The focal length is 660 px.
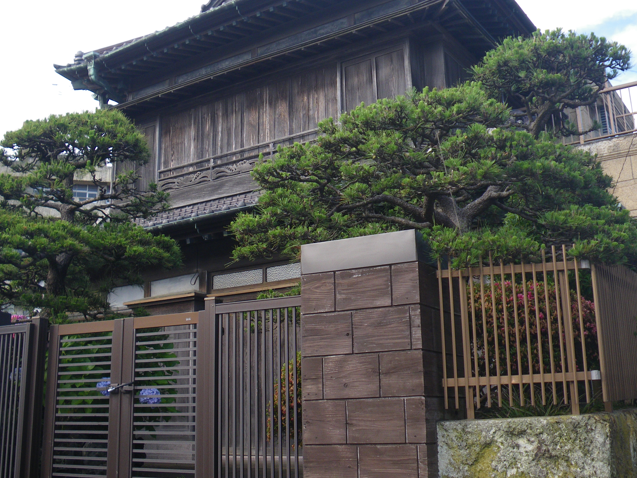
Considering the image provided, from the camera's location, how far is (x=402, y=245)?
15.7 feet

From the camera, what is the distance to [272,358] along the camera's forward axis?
553 cm

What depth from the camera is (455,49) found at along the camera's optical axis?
430 inches

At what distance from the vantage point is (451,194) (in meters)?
7.07

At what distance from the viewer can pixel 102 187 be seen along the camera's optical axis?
11145mm

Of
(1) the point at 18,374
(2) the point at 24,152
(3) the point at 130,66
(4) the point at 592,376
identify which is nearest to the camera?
(4) the point at 592,376

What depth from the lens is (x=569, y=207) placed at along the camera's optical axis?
671cm

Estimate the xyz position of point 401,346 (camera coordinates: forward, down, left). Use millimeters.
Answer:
(4637, 748, -583)

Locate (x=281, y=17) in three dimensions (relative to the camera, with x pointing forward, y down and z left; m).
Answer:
(11.58, -3.94, 0.65)

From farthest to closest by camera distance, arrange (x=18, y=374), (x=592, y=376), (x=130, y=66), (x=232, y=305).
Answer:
(x=130, y=66), (x=18, y=374), (x=232, y=305), (x=592, y=376)

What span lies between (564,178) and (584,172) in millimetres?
738

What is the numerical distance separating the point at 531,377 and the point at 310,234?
3.21m

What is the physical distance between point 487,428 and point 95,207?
822 cm

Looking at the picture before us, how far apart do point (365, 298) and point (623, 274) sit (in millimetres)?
2438

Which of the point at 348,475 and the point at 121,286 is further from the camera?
the point at 121,286

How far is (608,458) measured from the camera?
419 cm

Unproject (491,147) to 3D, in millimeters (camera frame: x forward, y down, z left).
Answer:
(6709, -947, -1783)

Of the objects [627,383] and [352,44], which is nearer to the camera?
[627,383]

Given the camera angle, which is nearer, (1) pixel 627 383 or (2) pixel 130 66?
(1) pixel 627 383

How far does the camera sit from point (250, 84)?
12.3 meters

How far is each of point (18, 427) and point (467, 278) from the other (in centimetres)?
484

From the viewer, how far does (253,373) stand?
18.4 ft

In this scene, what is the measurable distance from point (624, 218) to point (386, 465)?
3.91m
